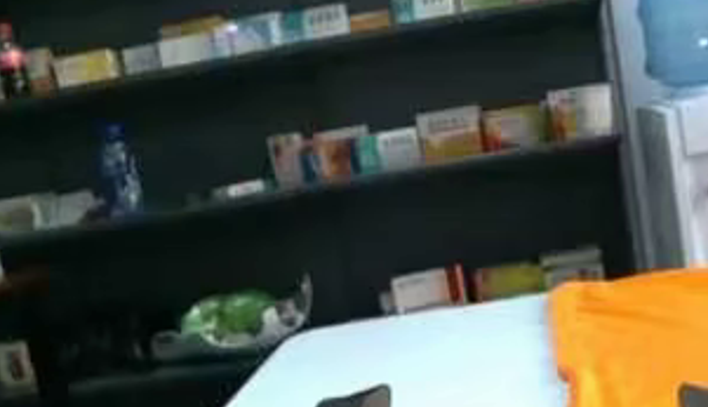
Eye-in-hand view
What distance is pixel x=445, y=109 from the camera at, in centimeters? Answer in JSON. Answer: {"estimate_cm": 186.0}
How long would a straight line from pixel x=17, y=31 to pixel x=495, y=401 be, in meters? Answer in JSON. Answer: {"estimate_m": 1.999}
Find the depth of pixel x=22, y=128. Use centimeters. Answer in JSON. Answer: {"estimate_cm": 220.9}
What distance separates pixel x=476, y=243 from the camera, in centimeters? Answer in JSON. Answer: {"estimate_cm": 196.9}
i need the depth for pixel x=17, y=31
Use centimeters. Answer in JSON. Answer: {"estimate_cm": 216.8}
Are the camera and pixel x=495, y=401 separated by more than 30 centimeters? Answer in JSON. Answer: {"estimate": true}
